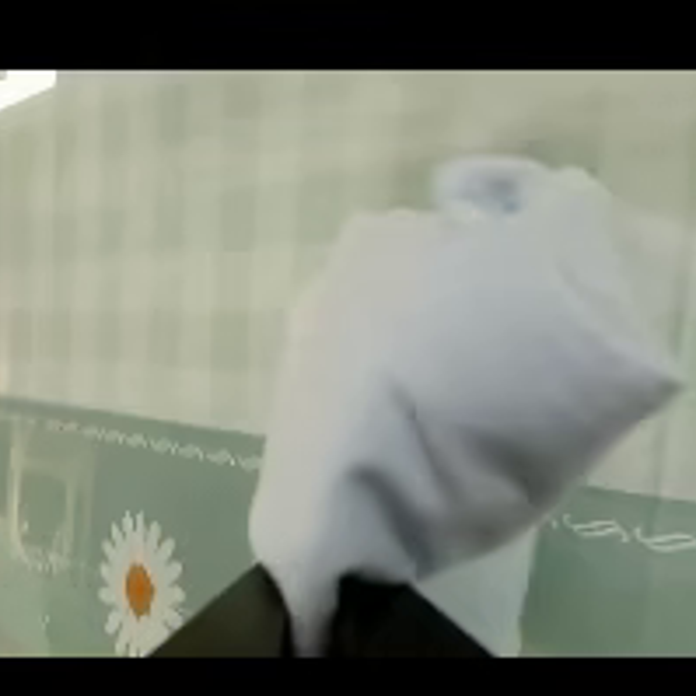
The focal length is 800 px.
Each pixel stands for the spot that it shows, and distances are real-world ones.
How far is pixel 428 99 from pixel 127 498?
38.3cm

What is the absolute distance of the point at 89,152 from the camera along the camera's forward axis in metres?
0.68

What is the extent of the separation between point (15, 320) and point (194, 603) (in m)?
0.35

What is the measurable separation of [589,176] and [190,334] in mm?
307

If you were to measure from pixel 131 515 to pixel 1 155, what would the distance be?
39.7 centimetres

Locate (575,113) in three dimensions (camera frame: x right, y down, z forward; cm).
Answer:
(10.4, -10.8, 38.6)

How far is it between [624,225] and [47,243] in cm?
52.8

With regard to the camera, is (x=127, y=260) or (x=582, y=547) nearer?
(x=582, y=547)

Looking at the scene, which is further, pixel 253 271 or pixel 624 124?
pixel 253 271

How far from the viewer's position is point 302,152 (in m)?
0.51

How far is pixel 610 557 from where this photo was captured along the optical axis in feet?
1.22

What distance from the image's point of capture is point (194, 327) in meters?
0.58

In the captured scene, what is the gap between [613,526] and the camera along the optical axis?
0.37 meters

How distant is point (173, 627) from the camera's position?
581 mm

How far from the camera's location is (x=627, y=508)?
1.207 ft

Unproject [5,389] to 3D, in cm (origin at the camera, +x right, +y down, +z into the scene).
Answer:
(-33.5, 4.1, 76.8)

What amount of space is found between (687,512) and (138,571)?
42.3 cm

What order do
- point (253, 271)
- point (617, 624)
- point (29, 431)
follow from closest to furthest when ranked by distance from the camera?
point (617, 624) < point (253, 271) < point (29, 431)

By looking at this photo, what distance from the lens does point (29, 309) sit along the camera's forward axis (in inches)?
29.08

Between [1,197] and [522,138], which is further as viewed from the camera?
[1,197]

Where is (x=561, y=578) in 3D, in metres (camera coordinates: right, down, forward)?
(0.103, 0.112, 0.386)

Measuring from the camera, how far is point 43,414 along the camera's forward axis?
72.0cm

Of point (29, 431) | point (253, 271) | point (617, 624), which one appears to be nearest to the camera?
point (617, 624)
